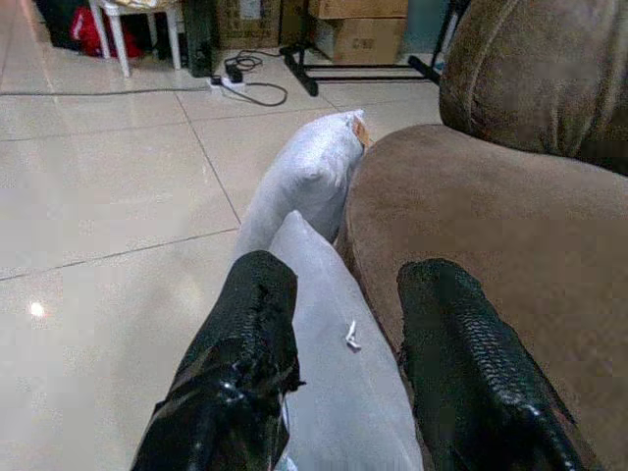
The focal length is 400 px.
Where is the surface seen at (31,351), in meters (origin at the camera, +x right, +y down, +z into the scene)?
(-0.502, 0.210, 0.704)

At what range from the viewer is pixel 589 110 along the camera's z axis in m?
0.581

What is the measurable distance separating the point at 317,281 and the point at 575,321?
0.225 m

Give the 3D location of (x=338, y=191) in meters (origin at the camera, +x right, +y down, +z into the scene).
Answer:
(0.029, -0.055, 0.542)

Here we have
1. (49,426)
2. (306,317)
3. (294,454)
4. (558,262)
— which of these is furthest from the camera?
(49,426)

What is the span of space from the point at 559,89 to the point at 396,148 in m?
0.248

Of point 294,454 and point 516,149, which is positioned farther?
point 516,149

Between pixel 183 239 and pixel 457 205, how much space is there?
2.205ft

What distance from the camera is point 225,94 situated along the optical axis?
4.929ft

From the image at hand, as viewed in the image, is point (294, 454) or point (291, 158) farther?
point (291, 158)

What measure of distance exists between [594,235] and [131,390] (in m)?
0.706

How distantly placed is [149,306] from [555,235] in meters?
0.710

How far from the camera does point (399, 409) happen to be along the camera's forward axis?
0.917ft

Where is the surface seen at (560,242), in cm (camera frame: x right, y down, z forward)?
(25.7, 1.1, 42.1)

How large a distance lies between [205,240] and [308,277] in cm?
62.5

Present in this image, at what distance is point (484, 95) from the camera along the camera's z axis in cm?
58.9

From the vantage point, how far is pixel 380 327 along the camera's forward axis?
1.196 feet

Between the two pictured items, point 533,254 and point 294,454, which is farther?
point 533,254

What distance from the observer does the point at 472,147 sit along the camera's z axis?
569 millimetres

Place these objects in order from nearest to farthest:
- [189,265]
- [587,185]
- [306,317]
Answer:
[306,317] → [587,185] → [189,265]

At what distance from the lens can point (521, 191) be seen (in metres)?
0.488

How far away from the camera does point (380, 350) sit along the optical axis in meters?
0.317

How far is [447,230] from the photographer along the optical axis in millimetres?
427
